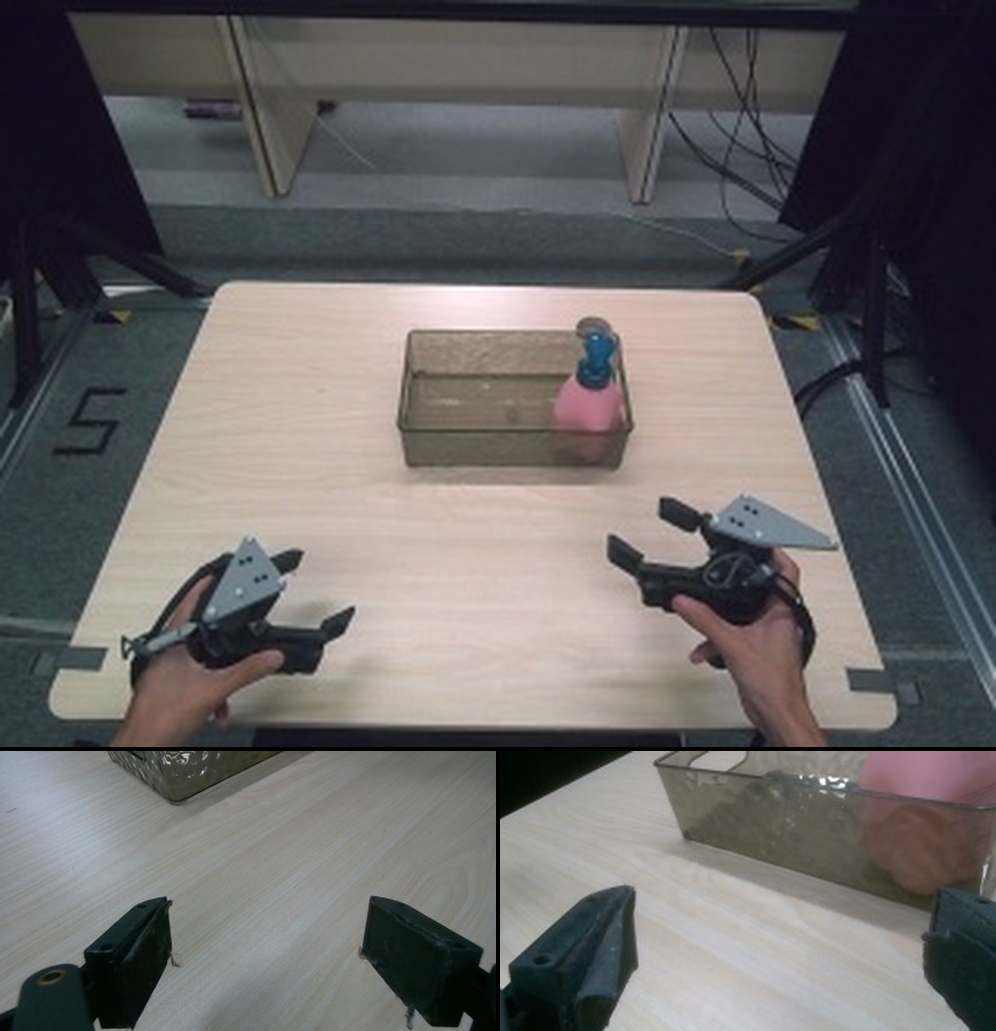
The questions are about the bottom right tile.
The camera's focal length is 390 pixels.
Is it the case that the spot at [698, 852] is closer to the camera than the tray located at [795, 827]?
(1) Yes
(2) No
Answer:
(2)
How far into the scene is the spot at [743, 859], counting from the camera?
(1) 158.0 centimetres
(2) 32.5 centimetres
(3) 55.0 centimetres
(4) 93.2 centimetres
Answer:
(2)
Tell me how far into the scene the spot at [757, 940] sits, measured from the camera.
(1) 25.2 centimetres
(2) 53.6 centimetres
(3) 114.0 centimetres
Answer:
(1)
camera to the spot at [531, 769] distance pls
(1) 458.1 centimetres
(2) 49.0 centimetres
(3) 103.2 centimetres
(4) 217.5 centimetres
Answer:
(3)
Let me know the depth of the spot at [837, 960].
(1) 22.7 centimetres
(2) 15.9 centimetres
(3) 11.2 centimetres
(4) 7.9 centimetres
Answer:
(1)
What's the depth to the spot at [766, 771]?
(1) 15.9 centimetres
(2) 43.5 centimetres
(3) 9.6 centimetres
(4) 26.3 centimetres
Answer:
(2)
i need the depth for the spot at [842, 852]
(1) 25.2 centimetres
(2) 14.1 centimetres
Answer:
(1)
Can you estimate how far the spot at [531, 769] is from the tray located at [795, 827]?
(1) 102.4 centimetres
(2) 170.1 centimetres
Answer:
(1)
